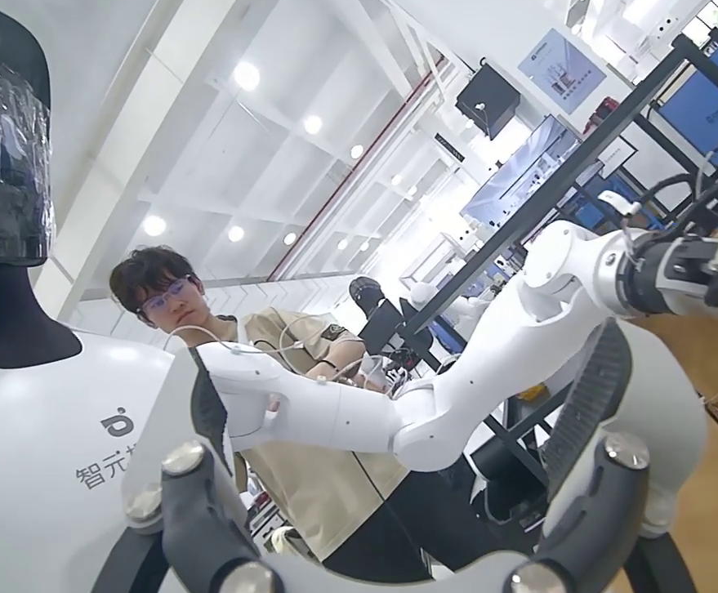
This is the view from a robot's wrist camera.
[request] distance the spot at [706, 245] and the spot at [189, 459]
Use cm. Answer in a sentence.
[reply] distance from the spot at [706, 245] to the spot at [189, 459] is roughly 28.5 cm
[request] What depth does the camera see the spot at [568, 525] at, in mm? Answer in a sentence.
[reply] The spot at [568, 525] appears at a camera distance of 62 mm.
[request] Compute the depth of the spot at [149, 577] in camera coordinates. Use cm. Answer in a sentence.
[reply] The distance from the camera to the spot at [149, 577] is 7.6 cm.
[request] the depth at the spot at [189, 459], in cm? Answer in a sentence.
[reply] The z-distance from the camera to the spot at [189, 459] is 8.1 cm.
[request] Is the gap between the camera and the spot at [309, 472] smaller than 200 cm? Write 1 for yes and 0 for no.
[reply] 1
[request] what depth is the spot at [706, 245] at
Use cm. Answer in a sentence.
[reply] The estimated depth of the spot at [706, 245] from the camera is 21.2 cm.
